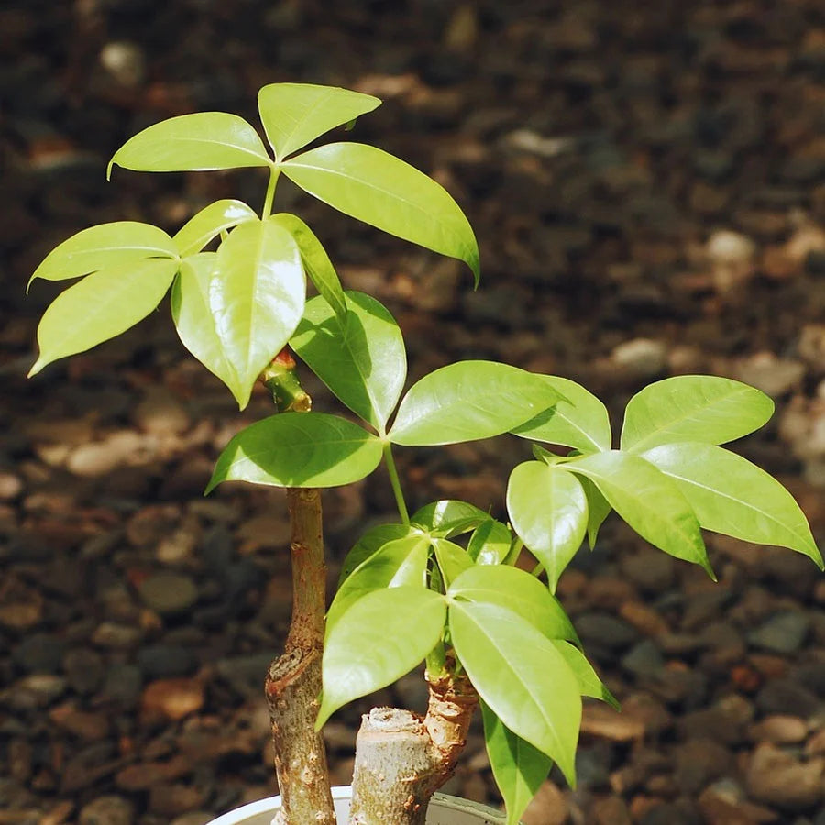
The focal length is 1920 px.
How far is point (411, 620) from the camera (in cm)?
57.1
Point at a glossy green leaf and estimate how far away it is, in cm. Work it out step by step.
Position in the image: (387, 196)
Edge pixels: (297, 156), (477, 244)
Size in the image = sqrt((477 - 297)**2 + (244 - 156)**2) = 200 px
Physical size ~ 6.4 cm
Distance = focal length * physical size / size in the image = 1920 * 6.4 / 200 = 61.4 cm
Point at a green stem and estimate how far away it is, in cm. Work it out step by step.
Position in the image: (396, 484)
Edge pixels: (386, 443), (406, 523)
Size in the image = sqrt((406 - 386)**2 + (523 - 443)**2) = 82 px
Physical size ~ 2.7 cm
Distance = focal length * physical size / size in the image = 1920 * 2.7 / 82 = 63.2 cm
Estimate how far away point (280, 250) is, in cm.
57.5
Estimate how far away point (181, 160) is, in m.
0.615
